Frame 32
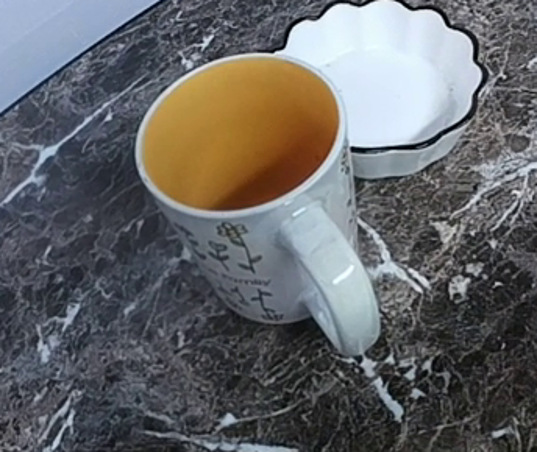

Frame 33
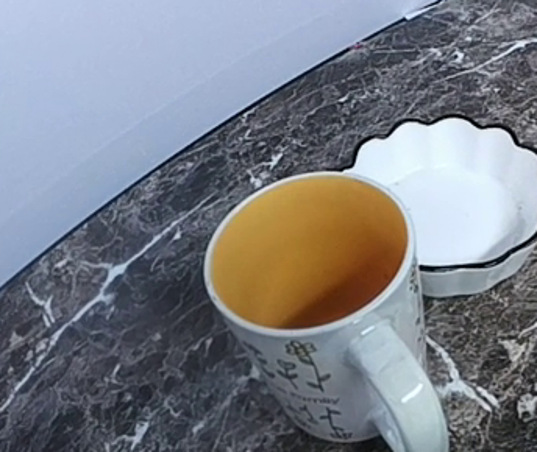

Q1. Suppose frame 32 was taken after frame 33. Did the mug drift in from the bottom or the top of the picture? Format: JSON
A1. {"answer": "the bottom"}

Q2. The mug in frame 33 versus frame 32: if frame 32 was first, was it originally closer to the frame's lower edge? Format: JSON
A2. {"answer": "no"}

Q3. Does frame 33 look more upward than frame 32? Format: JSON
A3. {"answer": "yes"}

